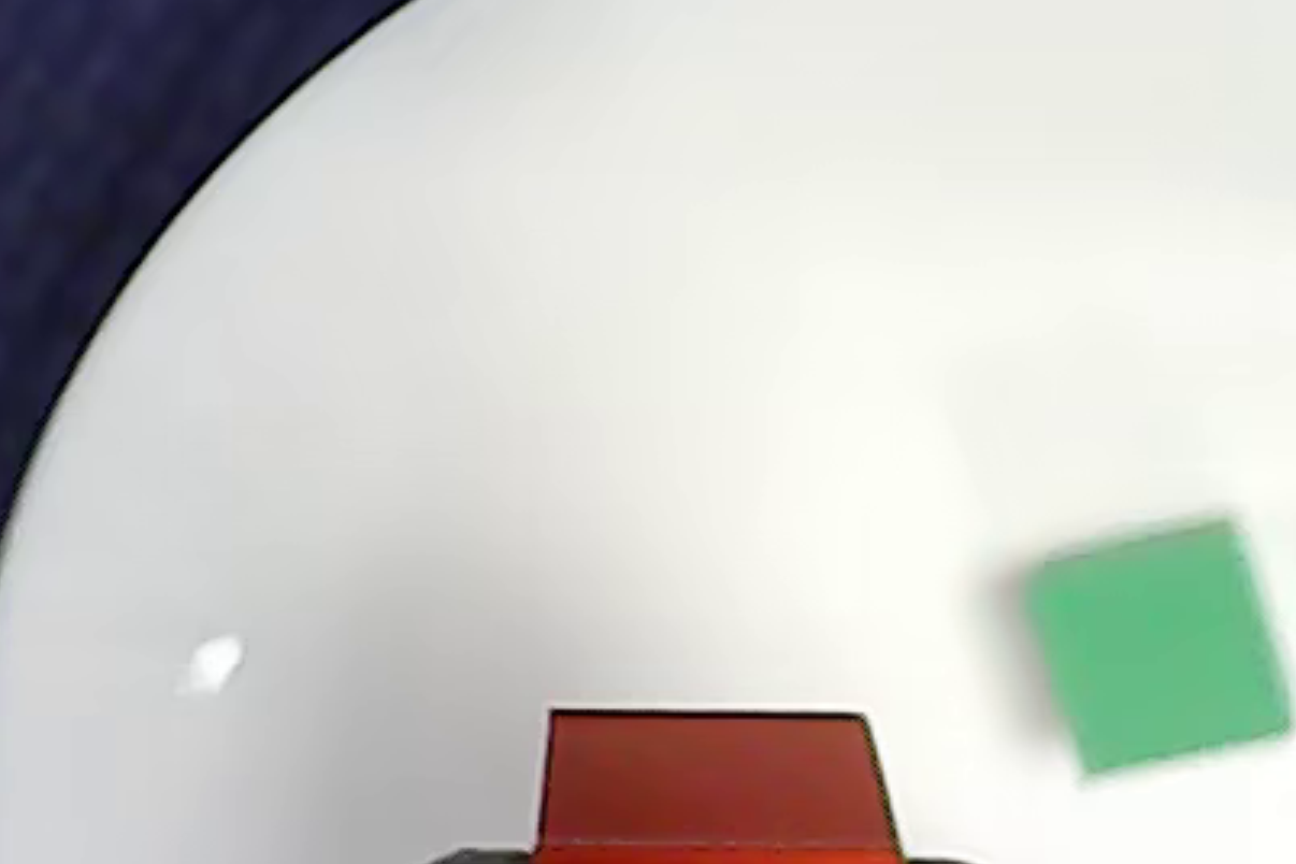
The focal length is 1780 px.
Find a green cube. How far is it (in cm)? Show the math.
Position in the image: (1149, 623)
Edge pixels: (1125, 538), (1184, 753)
Apparent span = √((1184 − 1125)² + (753 − 538)²) = 223 px
Physical span ≈ 2.3 cm
Distance from the camera = focal length × physical span ÷ apparent span = 1780 × 2.3 ÷ 223 = 18.4 cm
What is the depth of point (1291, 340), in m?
0.174
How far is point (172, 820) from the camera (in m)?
0.187
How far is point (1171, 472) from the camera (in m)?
0.180
